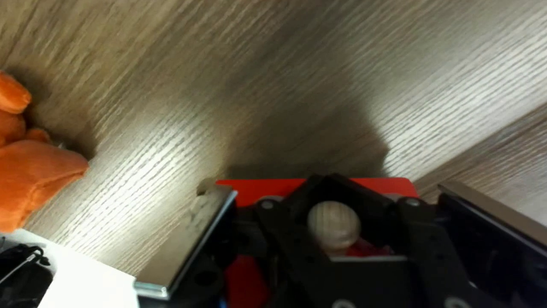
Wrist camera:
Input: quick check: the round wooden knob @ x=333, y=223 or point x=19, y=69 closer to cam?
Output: round wooden knob @ x=333, y=223
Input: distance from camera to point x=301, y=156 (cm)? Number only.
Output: 19.2
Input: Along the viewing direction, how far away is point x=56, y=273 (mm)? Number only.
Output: 1455
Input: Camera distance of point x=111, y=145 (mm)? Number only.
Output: 187
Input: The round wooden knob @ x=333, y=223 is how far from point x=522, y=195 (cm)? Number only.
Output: 18.6
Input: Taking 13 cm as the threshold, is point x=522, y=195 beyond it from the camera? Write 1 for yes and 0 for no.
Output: 1
